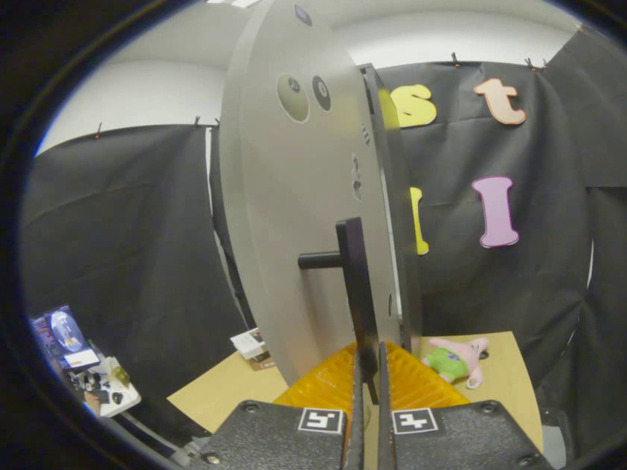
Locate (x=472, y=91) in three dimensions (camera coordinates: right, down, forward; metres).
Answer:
(0.583, -0.716, 0.671)

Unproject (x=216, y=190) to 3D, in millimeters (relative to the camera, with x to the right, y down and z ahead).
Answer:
(-558, -288, 1282)

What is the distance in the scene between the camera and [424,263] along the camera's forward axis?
883 mm

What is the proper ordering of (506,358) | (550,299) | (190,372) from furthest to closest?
(190,372)
(550,299)
(506,358)

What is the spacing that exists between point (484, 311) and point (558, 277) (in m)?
0.377

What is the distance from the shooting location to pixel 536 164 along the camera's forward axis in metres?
0.593

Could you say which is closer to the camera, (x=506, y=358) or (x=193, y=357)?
(x=506, y=358)

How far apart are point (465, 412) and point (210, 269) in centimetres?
133.8

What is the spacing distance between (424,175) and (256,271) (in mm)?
901

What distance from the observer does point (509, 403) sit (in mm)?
315

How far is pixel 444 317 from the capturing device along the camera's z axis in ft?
2.843

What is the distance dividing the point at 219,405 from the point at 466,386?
0.796 m

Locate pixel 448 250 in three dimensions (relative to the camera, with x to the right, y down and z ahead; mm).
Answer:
(514, 61, 828)

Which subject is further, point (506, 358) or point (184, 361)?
point (184, 361)

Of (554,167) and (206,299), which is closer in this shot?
(554,167)

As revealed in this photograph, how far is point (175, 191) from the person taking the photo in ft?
3.866

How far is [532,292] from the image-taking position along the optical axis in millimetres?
657

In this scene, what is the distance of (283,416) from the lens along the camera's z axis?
59 mm

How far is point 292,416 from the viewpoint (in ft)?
0.195

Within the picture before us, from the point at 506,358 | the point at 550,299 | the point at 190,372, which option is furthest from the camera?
the point at 190,372

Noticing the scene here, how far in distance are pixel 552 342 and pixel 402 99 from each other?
1462 millimetres

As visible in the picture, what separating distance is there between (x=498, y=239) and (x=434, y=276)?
0.312 meters

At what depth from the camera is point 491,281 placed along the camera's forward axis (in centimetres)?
75.2
